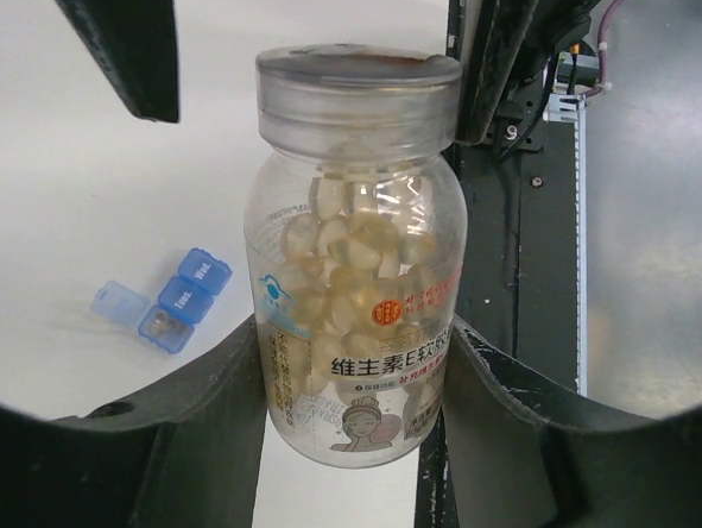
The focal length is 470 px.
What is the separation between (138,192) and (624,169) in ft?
1.547

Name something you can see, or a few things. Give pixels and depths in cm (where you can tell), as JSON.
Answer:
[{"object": "light-blue pill box", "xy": [182, 295], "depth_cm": 38.8}, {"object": "clear bottle", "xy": [358, 274]}]

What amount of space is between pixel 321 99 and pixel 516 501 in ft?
0.234

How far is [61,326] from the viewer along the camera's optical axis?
398 millimetres

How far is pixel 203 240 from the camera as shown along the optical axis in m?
0.420

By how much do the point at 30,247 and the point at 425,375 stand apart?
423 millimetres

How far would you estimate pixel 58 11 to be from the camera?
452 mm

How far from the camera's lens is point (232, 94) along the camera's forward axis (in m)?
0.449

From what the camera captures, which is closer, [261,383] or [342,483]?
[261,383]

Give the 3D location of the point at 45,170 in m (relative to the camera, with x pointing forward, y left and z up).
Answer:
(0.421, 0.275, 0.084)

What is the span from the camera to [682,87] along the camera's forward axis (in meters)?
0.483

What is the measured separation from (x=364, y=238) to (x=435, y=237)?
0.053ft

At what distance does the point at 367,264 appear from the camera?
90mm

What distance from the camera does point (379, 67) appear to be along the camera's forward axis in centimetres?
8.2

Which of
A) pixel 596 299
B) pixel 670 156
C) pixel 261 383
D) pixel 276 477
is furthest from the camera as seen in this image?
pixel 670 156

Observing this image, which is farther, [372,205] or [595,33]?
[595,33]

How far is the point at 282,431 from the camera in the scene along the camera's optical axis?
0.124m

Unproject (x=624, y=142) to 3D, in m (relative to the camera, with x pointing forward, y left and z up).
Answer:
(0.466, -0.280, 0.125)
